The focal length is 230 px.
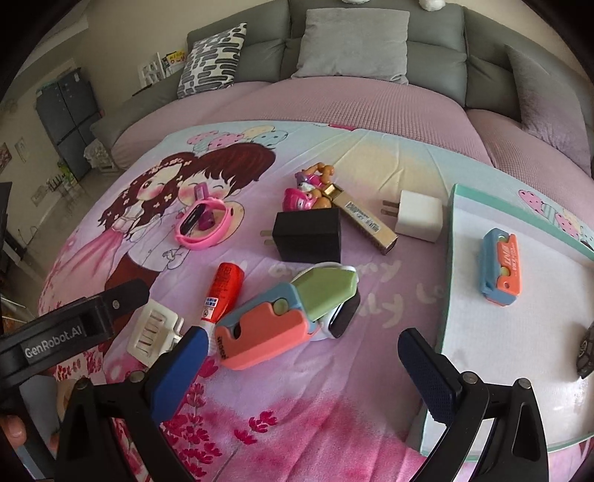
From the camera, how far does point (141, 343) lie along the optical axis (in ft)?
0.459

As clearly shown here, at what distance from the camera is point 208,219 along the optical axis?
23.2 cm

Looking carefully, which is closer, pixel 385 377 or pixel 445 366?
pixel 445 366

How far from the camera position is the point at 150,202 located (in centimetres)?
28.0

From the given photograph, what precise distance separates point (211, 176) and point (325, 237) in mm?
210

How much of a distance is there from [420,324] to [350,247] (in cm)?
8.8

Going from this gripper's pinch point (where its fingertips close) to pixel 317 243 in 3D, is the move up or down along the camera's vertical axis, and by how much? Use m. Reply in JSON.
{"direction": "up", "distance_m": 0.050}

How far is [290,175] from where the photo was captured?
10.14 inches

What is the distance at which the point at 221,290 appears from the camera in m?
0.165

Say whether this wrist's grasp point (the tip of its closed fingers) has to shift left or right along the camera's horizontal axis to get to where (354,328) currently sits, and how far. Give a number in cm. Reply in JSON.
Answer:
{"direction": "right", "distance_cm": 3.7}

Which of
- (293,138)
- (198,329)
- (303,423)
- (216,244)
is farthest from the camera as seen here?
(293,138)

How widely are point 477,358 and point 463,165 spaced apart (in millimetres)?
265

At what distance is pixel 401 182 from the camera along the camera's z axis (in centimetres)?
23.0

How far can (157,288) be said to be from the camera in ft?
0.642

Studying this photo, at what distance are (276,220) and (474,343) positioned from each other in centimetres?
18.3

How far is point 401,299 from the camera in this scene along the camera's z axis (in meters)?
0.162

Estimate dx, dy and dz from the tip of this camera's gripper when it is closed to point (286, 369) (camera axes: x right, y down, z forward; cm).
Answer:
(-1.1, 3.8, 1.6)

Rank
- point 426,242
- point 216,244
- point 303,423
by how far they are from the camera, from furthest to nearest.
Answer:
1. point 216,244
2. point 426,242
3. point 303,423

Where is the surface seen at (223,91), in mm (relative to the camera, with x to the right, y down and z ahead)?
(-325, -713, 719)

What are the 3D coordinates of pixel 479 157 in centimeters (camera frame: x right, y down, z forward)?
(33.3, -19.5, 29.7)

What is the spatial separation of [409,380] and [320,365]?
6.3cm

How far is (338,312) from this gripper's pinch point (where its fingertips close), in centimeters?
2.5

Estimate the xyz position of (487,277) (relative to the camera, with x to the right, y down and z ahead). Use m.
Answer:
(0.149, 0.012, 0.138)

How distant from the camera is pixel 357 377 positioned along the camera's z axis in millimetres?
136

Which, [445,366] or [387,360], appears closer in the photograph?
[445,366]

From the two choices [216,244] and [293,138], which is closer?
[216,244]
